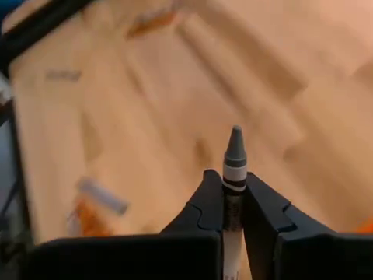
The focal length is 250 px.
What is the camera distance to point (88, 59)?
47.4cm

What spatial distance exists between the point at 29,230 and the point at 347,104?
43.4cm

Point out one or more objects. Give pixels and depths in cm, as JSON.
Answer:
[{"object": "grey crayon", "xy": [233, 166], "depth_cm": 8.5}]

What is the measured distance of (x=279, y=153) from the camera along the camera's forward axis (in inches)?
10.65

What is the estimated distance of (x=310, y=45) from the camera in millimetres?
307

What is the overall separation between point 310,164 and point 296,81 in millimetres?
107

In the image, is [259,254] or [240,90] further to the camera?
[240,90]

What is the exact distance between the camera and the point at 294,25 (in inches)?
12.92

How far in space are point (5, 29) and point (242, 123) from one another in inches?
25.12

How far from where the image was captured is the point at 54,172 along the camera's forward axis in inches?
15.54

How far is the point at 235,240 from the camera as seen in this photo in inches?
3.66

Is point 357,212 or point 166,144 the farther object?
point 166,144

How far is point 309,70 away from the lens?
11.57 inches

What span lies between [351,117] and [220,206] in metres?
0.250

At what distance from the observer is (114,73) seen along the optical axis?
0.431m

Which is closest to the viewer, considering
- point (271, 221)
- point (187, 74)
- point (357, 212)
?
point (271, 221)

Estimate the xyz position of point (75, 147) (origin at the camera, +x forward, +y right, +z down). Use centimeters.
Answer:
(39.8, -16.5, 1.1)

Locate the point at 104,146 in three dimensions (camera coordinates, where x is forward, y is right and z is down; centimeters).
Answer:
(37.6, -11.6, 0.8)
